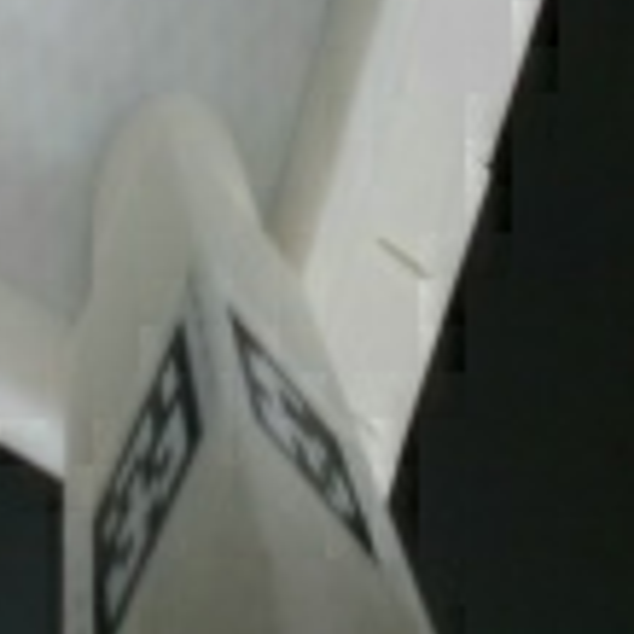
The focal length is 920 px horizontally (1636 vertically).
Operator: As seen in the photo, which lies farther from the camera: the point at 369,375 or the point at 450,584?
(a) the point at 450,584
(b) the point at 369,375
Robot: a
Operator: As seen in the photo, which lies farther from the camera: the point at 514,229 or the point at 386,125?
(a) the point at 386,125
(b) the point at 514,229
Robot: b
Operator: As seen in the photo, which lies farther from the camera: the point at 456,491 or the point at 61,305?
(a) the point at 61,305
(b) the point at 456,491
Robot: b
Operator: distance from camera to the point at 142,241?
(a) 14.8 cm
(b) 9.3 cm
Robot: a
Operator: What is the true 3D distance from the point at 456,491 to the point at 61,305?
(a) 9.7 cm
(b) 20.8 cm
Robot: a
